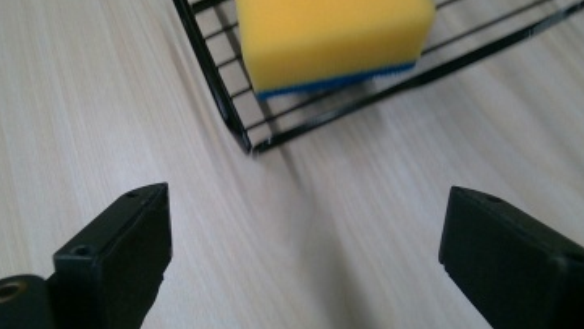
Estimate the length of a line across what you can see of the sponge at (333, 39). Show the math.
Real size ≈ 6.7 cm
Edge pixels: (241, 39), (424, 39)
Size in the image = 424 - 241 = 183 px
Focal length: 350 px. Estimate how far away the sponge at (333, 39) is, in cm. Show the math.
Distance from the camera = focal length × real size / size in the image = 350 × 6.7 / 183 = 12.8 cm
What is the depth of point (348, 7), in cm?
12.6
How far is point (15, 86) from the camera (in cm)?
22.1
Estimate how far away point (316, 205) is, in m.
0.177
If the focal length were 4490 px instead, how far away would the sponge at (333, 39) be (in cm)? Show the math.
Distance from the camera = focal length × real size / size in the image = 4490 × 6.7 / 183 = 164.4 cm
